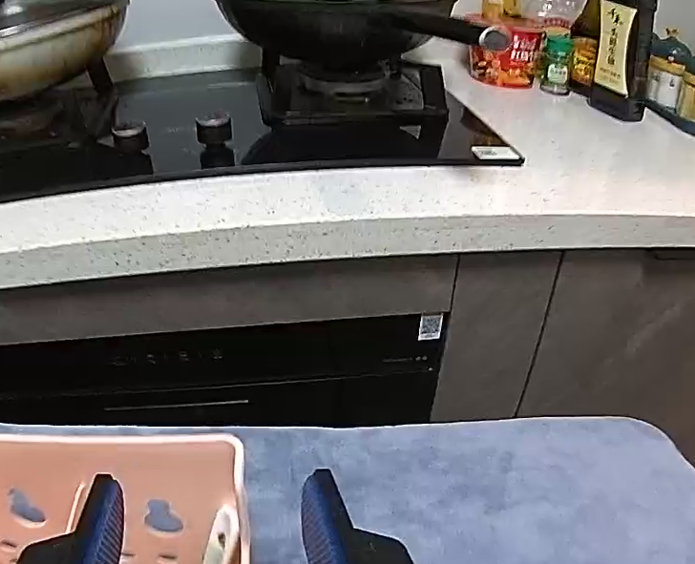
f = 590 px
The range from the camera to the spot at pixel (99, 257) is 498mm.
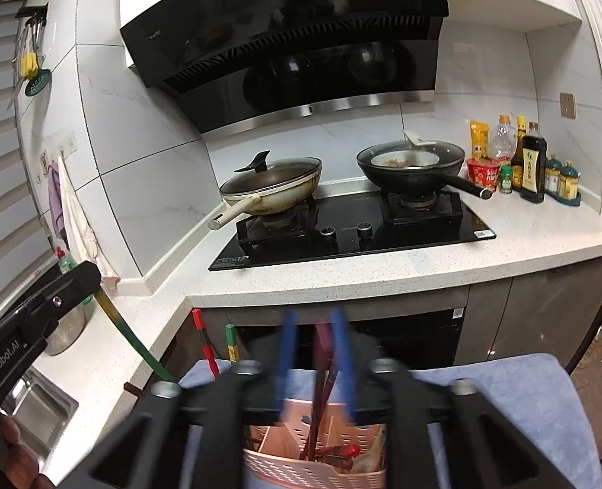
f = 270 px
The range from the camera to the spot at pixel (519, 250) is 473mm.
